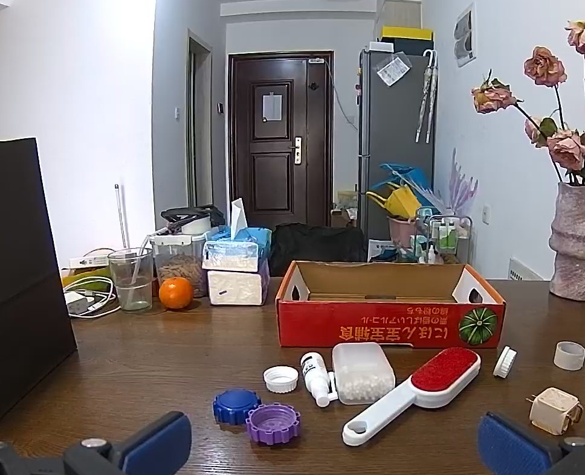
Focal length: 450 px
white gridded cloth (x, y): can't see any white gridded cloth
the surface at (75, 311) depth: 77.1 centimeters
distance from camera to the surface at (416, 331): 61.0 centimeters
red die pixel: not in this picture
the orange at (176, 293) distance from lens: 79.1 centimeters
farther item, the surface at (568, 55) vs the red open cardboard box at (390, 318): the surface at (568, 55)
